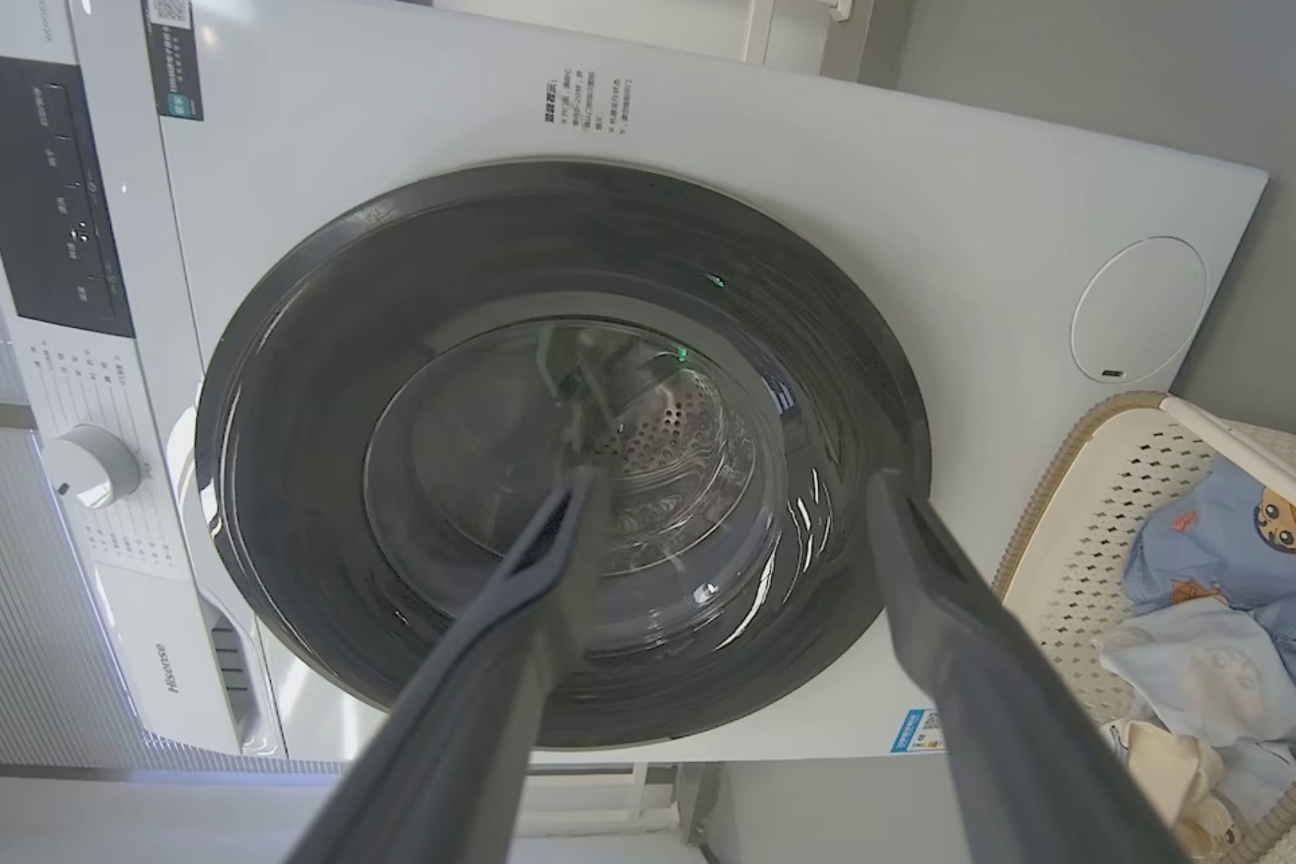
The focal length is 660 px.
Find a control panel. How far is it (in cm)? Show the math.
Location: (39, 191)
Edge pixels: (14, 58), (74, 328)
Apparent span = √((74 − 14)² + (328 − 58)²) = 277 px
True span ≈ 14.3 cm
Depth = focal length × true span / apparent span = 660 × 14.3 / 277 = 34.1 cm
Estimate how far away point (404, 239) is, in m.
0.327
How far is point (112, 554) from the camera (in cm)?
43.0
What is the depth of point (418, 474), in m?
0.457
